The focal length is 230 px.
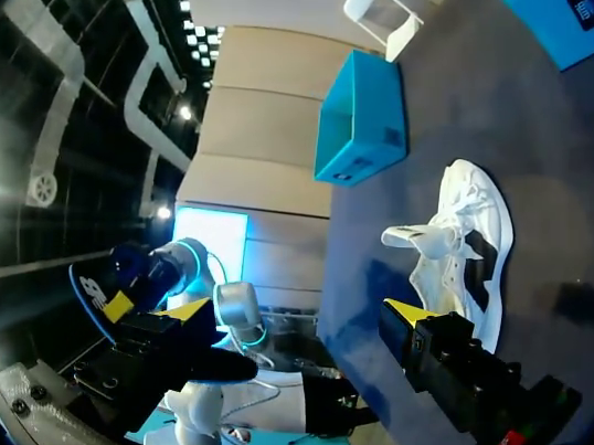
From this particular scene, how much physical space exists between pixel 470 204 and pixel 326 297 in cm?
81.3

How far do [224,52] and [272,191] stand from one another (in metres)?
1.747

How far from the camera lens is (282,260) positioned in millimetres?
2151

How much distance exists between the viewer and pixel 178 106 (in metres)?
4.786

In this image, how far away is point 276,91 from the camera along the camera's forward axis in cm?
230.1

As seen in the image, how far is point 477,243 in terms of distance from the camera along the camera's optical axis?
0.710 ft

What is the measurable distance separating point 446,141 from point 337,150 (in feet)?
1.705

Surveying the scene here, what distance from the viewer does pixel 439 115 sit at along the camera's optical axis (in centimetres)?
36.0

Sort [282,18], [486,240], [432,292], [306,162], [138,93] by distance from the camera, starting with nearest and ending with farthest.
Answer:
[486,240], [432,292], [282,18], [306,162], [138,93]

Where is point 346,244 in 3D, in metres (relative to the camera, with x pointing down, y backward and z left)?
(0.080, -0.822, -0.176)

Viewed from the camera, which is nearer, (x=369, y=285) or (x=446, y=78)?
(x=446, y=78)

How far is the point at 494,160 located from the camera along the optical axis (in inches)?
9.43

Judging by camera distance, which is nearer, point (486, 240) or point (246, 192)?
point (486, 240)

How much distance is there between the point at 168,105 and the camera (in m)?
4.657

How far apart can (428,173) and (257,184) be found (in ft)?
6.302

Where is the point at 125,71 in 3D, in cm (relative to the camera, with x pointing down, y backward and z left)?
(-278.4, -272.7, 320.1)

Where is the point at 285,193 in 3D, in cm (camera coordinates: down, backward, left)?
(-27.2, -220.0, 11.0)

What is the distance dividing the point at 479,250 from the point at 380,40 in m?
1.718

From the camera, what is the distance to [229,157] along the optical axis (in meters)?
2.336

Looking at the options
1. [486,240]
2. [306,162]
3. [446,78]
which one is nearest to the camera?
[486,240]

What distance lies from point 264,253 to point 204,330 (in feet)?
6.702

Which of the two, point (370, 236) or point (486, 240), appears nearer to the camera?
point (486, 240)

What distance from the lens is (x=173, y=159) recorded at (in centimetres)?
514.7
